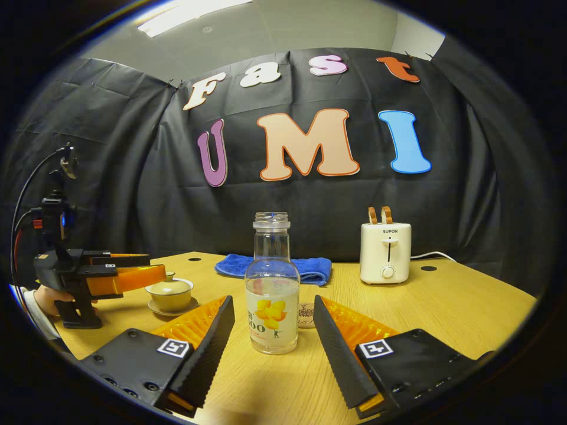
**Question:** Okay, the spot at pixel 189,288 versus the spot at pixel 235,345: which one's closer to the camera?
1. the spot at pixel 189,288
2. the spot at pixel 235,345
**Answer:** 2

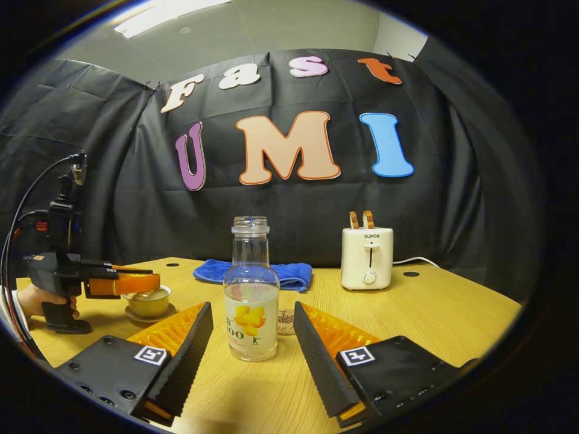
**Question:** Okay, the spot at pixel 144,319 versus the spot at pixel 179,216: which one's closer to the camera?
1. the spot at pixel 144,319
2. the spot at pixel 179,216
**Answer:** 1

